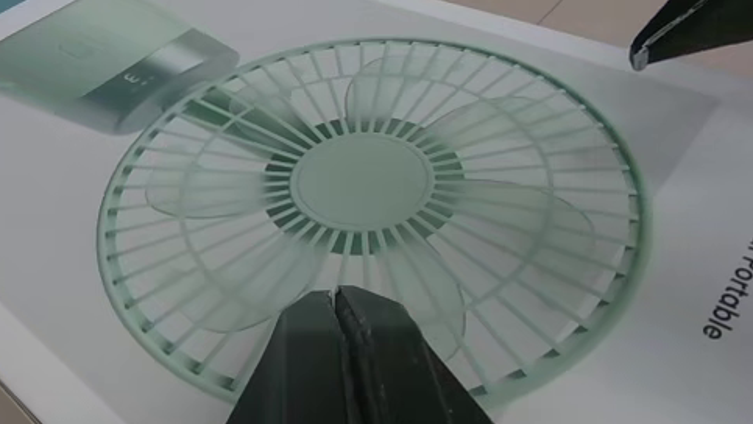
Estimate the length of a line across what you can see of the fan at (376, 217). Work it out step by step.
Actual size: about 11.2 cm
Endpoints: (98, 221), (645, 214)
Size in the image = sqrt((645 - 98)^2 + (221 - 214)^2) = 547 px
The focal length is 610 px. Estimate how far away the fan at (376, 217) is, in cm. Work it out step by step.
Depth = focal length * actual size / size in the image = 610 * 11.2 / 547 = 12.5 cm
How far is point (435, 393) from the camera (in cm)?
7.0
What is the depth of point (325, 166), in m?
0.135
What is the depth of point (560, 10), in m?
0.336
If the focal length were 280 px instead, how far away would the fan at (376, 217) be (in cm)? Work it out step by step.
Depth = focal length * actual size / size in the image = 280 * 11.2 / 547 = 5.7 cm
